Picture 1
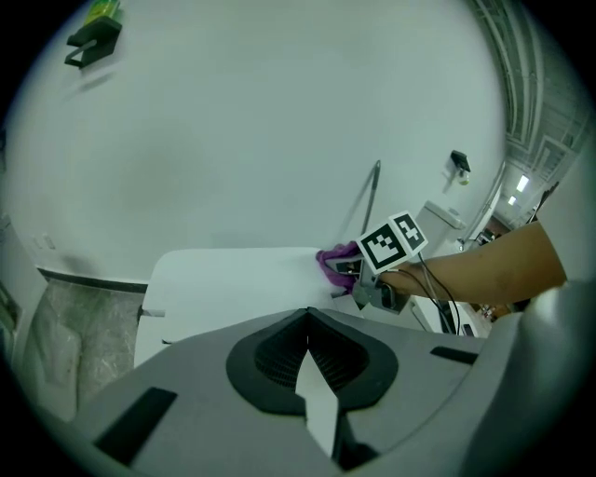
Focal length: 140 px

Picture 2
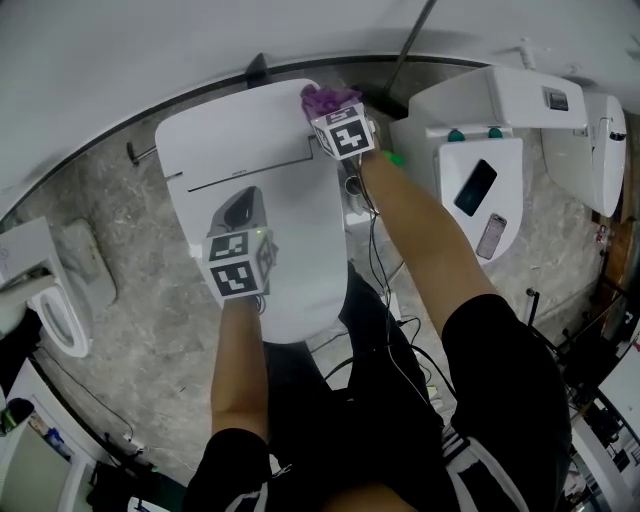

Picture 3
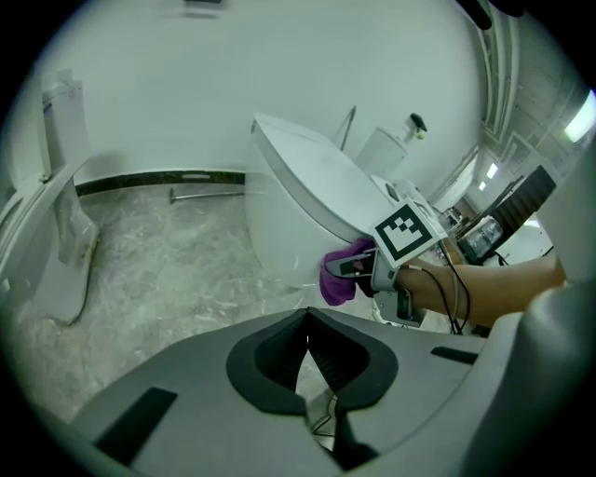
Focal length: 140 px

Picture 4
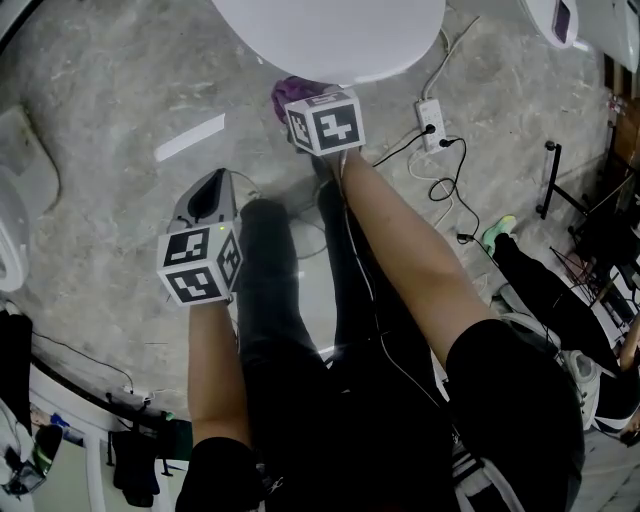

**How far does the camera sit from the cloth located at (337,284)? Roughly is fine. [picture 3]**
235 millimetres

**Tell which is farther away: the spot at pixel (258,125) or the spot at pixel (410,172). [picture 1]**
the spot at pixel (410,172)

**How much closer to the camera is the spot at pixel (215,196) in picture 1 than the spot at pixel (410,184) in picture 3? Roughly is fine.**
986 millimetres

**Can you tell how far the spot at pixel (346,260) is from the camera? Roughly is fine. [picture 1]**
262 millimetres

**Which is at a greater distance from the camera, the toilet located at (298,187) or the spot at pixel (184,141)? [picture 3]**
the spot at pixel (184,141)

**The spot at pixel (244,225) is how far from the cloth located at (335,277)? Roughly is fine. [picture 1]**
372 millimetres

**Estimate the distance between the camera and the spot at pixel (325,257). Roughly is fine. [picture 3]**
269 millimetres

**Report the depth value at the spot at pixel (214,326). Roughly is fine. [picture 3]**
413 millimetres

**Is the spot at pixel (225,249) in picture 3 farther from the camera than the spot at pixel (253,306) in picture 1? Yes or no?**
yes

